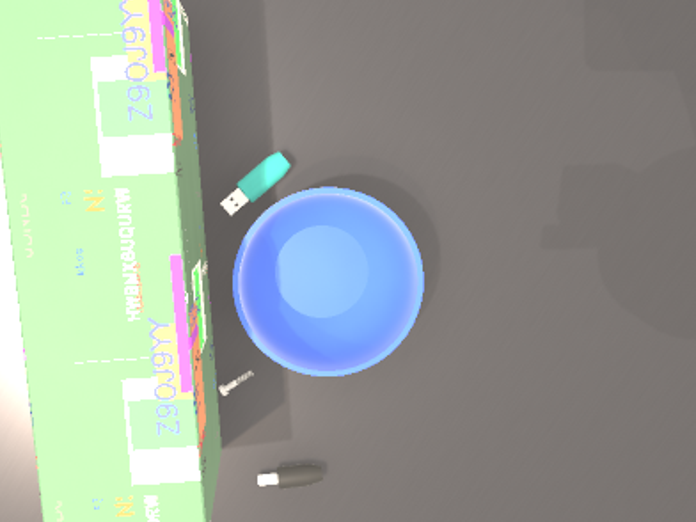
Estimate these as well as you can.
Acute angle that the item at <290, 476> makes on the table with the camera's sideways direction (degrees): 6
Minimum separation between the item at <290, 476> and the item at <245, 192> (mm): 134
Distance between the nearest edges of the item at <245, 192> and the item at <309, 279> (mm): 13
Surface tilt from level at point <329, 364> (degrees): 81
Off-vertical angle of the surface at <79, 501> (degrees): 90
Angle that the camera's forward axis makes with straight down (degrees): 9
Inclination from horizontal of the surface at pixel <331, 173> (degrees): 0
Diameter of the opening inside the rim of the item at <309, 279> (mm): 82
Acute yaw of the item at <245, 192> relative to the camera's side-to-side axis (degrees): 40
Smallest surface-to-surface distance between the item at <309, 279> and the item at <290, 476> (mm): 62
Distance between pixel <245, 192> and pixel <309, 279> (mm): 55
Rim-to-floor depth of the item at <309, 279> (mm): 40
